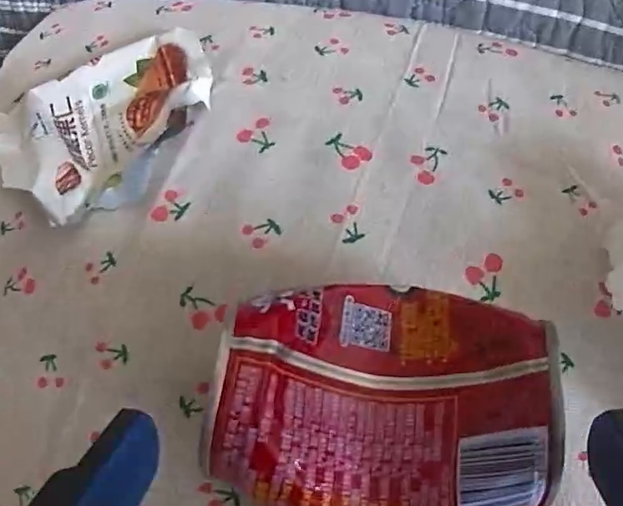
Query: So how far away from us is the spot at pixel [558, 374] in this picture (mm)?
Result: Somewhere near 100mm.
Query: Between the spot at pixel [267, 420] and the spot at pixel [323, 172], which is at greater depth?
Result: The spot at pixel [323, 172].
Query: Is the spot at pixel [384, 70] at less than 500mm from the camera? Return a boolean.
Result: True
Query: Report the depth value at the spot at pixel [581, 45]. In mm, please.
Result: Looks like 208mm.
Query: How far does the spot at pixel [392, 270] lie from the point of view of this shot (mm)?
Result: It's 163mm away.
